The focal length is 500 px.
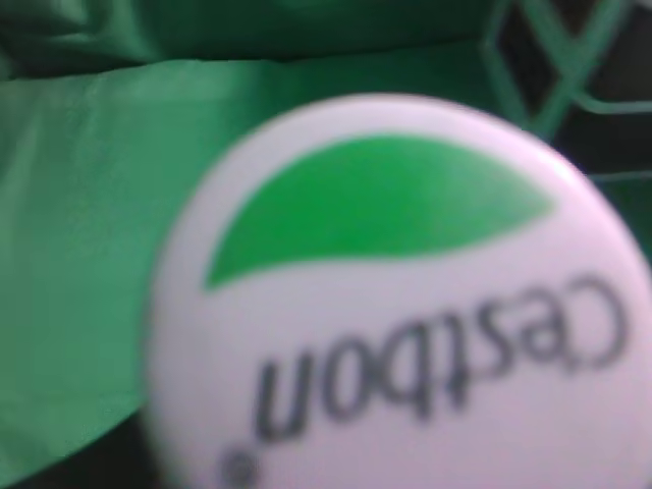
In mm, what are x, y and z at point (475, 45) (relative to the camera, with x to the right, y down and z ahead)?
(188, -230, 636)

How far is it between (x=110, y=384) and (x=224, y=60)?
0.392 m

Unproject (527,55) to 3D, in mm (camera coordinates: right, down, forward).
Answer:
(201, -172, 504)

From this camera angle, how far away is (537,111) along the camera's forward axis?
48.6cm

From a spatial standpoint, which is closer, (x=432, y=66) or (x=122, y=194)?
(x=122, y=194)

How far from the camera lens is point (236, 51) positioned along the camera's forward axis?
59.5 cm

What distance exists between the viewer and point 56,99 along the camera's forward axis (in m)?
0.566

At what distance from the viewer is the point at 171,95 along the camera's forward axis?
1.883 feet

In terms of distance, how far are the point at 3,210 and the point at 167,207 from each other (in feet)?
0.498

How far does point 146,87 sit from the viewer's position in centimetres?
58.1

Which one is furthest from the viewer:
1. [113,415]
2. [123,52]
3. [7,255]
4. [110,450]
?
[123,52]

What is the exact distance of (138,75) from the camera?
59.0 centimetres

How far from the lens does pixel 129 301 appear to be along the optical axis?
425mm

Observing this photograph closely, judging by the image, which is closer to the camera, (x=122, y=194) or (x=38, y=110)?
(x=122, y=194)

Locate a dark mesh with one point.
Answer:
(571,61)

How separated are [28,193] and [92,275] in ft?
0.408

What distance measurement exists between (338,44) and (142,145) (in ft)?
0.853

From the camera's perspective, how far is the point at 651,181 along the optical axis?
1.683 ft
